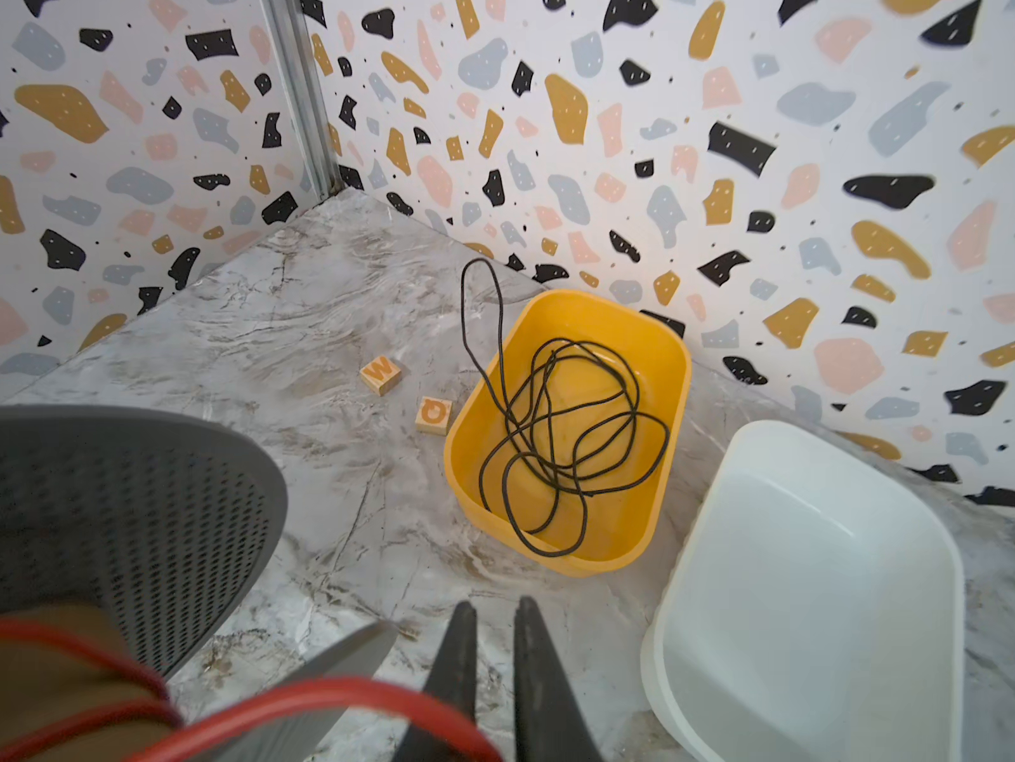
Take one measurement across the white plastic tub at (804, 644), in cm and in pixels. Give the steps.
Actual size ~ 20.3 cm
Opposite edges: (665, 590), (963, 595)
Size in pixels = sqrt((963 - 665)**2 + (595 - 590)**2) = 298 px
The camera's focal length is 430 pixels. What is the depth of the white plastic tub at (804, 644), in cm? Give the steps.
Distance = focal length * actual size / size in pixels = 430 * 20.3 / 298 = 29.3 cm
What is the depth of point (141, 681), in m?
0.112
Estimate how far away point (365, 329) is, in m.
0.478
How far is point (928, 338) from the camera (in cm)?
36.5
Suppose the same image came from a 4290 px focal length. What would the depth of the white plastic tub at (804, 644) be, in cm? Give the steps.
Distance = focal length * actual size / size in pixels = 4290 * 20.3 / 298 = 292.2 cm
